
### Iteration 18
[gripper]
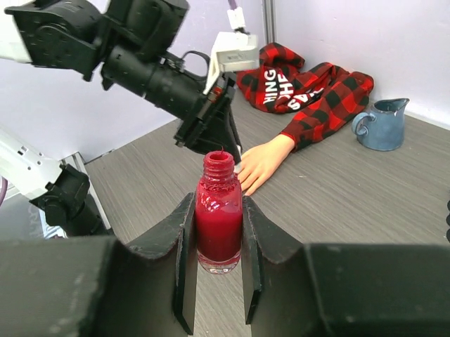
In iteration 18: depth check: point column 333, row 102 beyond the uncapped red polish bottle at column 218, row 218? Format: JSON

{"answer": true}

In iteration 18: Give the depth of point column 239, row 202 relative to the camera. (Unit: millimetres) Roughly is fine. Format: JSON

{"answer_mm": 113}


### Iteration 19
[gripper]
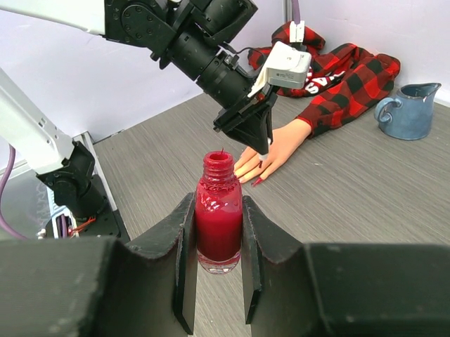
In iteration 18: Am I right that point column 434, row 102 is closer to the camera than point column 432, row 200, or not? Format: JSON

{"answer": false}


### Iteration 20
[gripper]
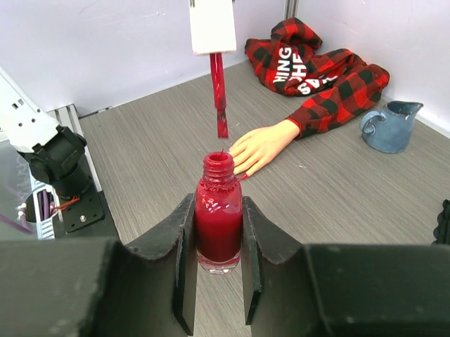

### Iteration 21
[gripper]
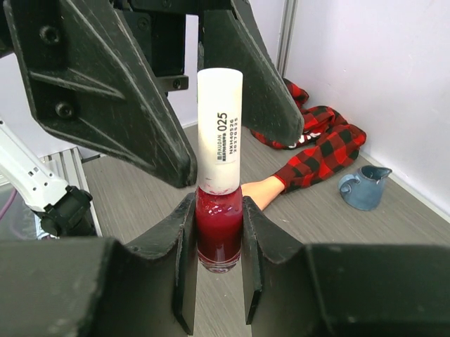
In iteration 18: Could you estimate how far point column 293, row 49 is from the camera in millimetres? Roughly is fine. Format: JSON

{"answer_mm": 909}

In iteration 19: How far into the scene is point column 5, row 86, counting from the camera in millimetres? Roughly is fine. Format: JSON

{"answer_mm": 365}

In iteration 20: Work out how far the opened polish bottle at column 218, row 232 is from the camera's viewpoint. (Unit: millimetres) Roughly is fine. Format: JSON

{"answer_mm": 110}

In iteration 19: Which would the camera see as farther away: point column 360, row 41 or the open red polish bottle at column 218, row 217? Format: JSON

{"answer": "point column 360, row 41"}

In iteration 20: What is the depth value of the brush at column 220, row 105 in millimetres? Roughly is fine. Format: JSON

{"answer_mm": 109}

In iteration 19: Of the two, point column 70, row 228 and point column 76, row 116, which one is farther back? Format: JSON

{"answer": "point column 76, row 116"}

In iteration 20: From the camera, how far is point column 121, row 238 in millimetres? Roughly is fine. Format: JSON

{"answer_mm": 481}

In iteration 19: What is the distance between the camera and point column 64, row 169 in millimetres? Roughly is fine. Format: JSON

{"answer_mm": 439}

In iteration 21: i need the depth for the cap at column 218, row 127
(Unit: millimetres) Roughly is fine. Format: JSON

{"answer_mm": 91}

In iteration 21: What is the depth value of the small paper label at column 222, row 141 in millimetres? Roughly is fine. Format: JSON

{"answer_mm": 93}

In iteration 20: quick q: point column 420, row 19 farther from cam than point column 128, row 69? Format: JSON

{"answer": false}

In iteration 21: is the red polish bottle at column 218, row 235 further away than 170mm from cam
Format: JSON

{"answer": false}

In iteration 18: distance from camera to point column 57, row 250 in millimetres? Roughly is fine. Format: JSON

{"answer_mm": 33}

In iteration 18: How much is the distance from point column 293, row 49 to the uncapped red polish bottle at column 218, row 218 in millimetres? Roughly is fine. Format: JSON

{"answer_mm": 929}

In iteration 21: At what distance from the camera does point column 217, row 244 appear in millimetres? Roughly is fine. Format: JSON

{"answer_mm": 109}

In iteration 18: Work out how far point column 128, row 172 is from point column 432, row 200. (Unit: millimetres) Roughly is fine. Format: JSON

{"answer_mm": 641}

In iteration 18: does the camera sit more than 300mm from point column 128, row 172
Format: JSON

{"answer": true}

